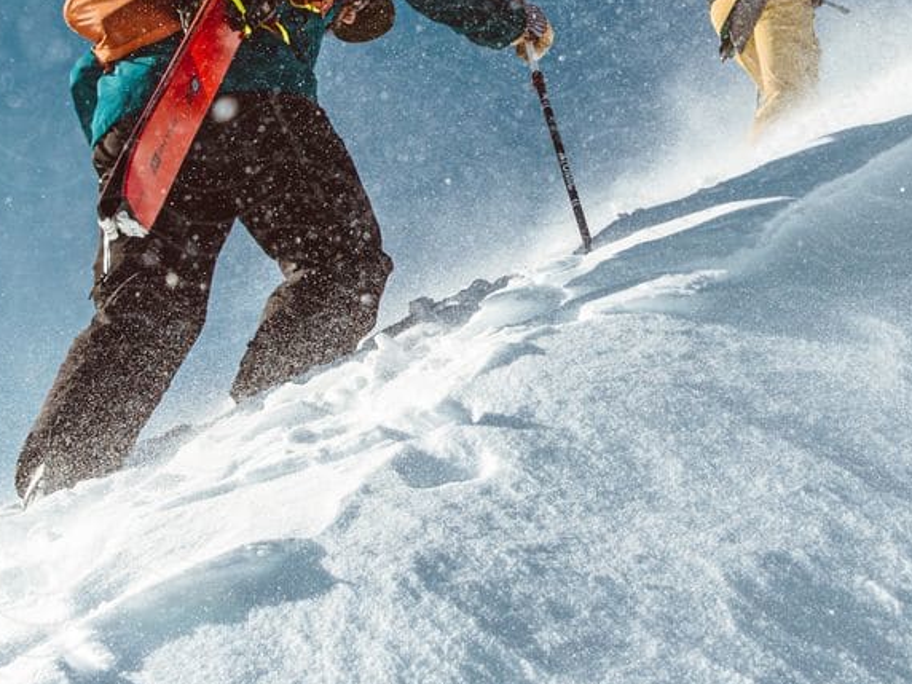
Operator: how far away is the black snow pants at [179, 263] from the red ski at [219, 5]
Options: 2.86 m | 1.38 m | 5.93 m | 0.67 m
Robot: 0.67 m
Operator: Give me the range from the camera to the black snow pants at [179, 263].
Options: 4.25 m | 2.04 m
Robot: 4.25 m
Operator: How far back from the lens is the red ski?
Options: 4.24 m | 6.85 m
Robot: 4.24 m
